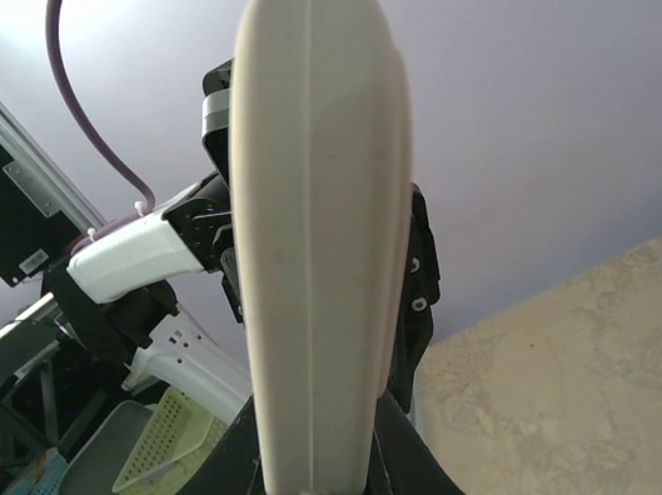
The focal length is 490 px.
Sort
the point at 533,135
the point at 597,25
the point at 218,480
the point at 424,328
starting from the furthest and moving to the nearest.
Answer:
the point at 533,135
the point at 597,25
the point at 424,328
the point at 218,480

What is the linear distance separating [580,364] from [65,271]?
0.57 m

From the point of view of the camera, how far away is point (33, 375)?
10.646 ft

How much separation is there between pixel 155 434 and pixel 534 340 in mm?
729

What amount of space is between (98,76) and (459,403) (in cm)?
68.0

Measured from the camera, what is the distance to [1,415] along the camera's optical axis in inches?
118.49

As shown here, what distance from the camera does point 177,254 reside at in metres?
0.38

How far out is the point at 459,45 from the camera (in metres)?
0.63

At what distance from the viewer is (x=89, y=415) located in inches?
127.97

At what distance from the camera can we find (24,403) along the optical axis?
3.21 metres

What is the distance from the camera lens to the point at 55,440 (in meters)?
3.08

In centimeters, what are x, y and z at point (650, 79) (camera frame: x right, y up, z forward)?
(40.7, 21.5, 62.4)

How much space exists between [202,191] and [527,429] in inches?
17.42

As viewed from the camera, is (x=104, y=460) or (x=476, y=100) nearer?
(x=476, y=100)

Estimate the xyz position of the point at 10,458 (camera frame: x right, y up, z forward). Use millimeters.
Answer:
(-1987, -1308, 2985)

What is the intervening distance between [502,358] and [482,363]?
29 mm

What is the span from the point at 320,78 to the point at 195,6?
68.7 cm

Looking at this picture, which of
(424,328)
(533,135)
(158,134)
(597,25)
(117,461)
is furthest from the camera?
(117,461)

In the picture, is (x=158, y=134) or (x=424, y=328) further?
(x=158, y=134)

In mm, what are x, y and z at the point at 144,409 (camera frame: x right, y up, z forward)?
(-407, -353, 1061)

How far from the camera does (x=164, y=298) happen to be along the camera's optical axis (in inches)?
20.39

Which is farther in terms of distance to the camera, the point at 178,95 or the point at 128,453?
the point at 128,453

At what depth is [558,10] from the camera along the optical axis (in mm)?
599
